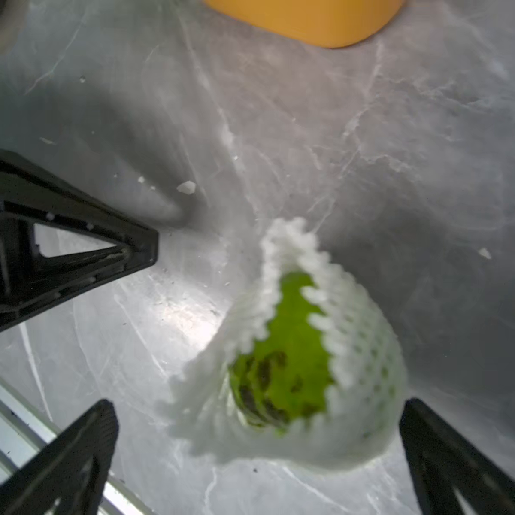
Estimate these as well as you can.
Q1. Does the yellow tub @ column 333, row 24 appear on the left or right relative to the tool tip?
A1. Right

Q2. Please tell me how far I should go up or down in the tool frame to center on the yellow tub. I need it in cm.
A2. 11.9 centimeters up

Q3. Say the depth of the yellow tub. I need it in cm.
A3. Around 14.8 centimeters

